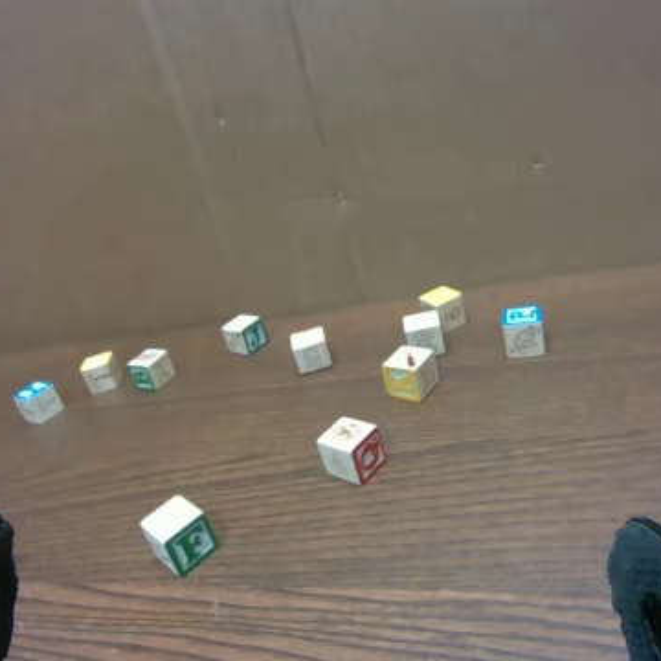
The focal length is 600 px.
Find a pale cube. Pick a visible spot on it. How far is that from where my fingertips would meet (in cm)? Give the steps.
Where the fingertips would meet: pixel (325, 546), depth: about 9.5 cm
Pale cube: pixel (179, 531), depth: about 34.7 cm
Ahead = object depth - fingertip depth = 34.7 - 9.5 = 25.2 cm
Right of the fingertips: about -8.6 cm
Down from the fingertips: about 8.4 cm
Distance = sqrt(ahead^2 + right^2 + down^2) = sqrt(25.2^2 + (-8.6)^2 + 8.4^2) = 27.9 cm
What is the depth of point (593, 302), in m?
0.523
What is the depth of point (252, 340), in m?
0.602
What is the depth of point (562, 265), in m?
0.580
